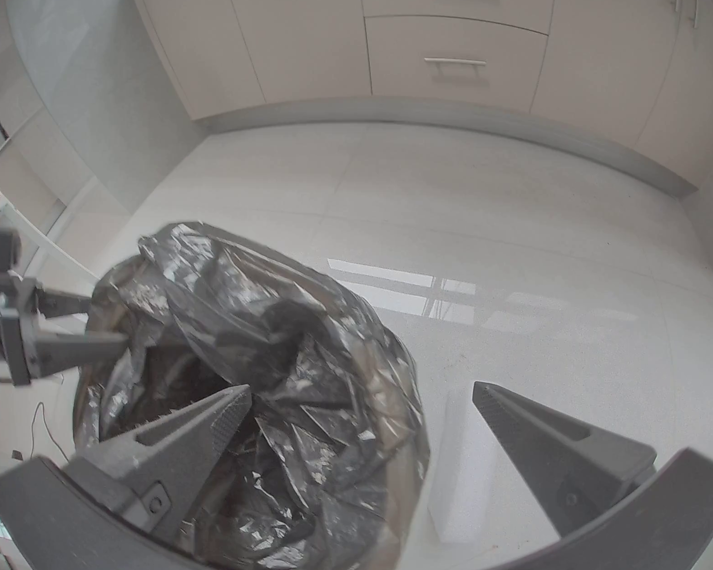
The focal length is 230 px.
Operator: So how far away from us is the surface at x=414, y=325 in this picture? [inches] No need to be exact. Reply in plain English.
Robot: The surface at x=414, y=325 appears at a camera distance of 14 in.
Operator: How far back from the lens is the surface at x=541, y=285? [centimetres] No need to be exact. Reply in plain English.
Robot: The distance between the lens and the surface at x=541, y=285 is 35 cm.
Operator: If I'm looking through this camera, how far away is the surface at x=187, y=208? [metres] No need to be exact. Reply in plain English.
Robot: Seen from the camera, the surface at x=187, y=208 lies at a depth of 0.59 m.
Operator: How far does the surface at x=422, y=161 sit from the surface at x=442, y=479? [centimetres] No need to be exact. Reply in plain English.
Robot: Straight-line distance, the surface at x=442, y=479 to the surface at x=422, y=161: 65 cm.
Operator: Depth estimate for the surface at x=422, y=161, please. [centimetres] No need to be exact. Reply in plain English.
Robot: The camera is separated from the surface at x=422, y=161 by 55 cm.
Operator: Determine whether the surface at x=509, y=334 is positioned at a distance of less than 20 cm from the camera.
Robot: No.
